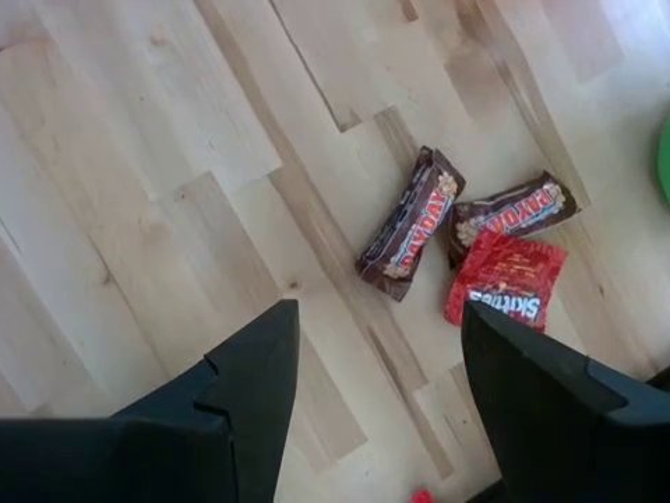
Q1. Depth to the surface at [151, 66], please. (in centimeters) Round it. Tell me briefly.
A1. Approximately 29 centimetres.

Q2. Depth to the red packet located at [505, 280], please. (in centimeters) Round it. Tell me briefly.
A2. Approximately 32 centimetres.

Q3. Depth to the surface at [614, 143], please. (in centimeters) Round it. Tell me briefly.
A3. Approximately 33 centimetres.

